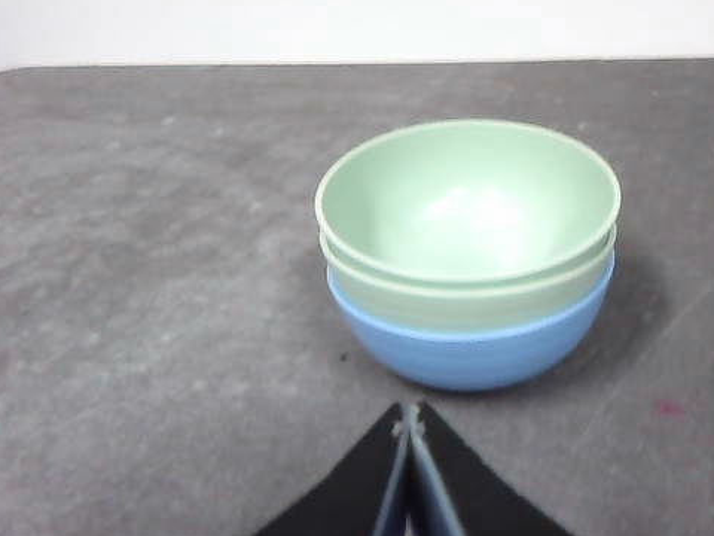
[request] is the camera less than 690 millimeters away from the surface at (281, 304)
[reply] yes
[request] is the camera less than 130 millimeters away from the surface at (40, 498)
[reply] no
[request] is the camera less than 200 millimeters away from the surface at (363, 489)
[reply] yes
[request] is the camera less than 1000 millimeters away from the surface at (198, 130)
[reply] yes
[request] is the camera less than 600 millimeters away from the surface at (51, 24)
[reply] no
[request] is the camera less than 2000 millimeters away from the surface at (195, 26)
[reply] yes
